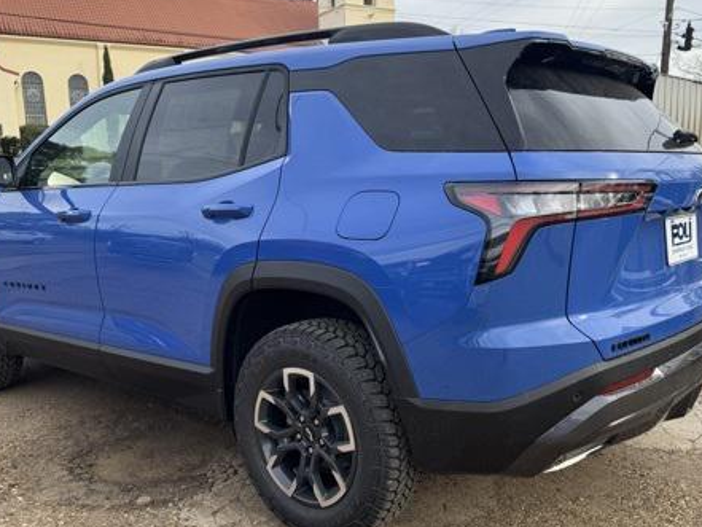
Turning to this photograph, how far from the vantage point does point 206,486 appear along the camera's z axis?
333 cm

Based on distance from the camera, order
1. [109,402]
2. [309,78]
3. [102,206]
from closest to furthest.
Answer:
[309,78] < [102,206] < [109,402]

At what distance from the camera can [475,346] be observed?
90.0 inches

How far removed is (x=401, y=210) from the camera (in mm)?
2418

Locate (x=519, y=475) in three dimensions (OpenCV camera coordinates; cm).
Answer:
(55, 69, 248)

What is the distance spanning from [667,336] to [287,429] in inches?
55.0

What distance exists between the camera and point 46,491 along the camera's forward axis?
3.33m

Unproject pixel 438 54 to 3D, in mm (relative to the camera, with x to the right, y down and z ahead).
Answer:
(296, -700, 2625)

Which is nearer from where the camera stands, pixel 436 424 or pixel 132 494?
pixel 436 424

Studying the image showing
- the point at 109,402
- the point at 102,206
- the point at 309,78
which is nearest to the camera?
the point at 309,78

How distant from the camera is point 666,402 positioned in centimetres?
258

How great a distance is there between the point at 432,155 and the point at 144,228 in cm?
135

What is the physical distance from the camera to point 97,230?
11.4 feet

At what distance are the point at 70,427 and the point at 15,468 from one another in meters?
0.51

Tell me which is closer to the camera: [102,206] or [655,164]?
[655,164]

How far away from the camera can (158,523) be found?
3.01 m

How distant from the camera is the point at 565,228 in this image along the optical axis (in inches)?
90.9

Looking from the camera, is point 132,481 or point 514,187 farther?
point 132,481

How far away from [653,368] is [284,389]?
4.25ft

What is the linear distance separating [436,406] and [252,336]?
37.5 inches

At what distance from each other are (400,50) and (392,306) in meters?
0.93

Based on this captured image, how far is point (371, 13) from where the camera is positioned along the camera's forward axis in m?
53.3

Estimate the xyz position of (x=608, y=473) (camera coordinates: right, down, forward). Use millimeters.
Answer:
(1137, 926, 3309)
